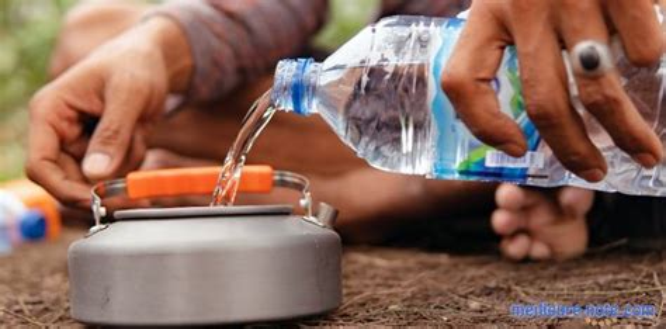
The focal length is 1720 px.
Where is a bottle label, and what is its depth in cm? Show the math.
Pixel: (464, 142)
Edges: (447, 21), (500, 179)
Apparent size = sqrt((500 - 447)**2 + (179 - 21)**2) = 167 px
Physical size ~ 9.7 cm
Depth = focal length * physical size / apparent size = 1720 * 9.7 / 167 = 99.9 cm
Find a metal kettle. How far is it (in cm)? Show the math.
Pixel: (205, 256)
Edges: (68, 262), (340, 250)
Apparent size = sqrt((340 - 68)**2 + (262 - 250)**2) = 272 px
Physical size ~ 13.6 cm
Depth = focal length * physical size / apparent size = 1720 * 13.6 / 272 = 86.0 cm
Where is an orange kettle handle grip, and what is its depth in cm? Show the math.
Pixel: (193, 182)
Edges: (127, 184), (271, 177)
Apparent size = sqrt((271 - 127)**2 + (184 - 177)**2) = 144 px
Physical size ~ 8.0 cm
Depth = focal length * physical size / apparent size = 1720 * 8.0 / 144 = 95.6 cm
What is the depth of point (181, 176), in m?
0.952
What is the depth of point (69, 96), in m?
1.068
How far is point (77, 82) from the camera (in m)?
1.068
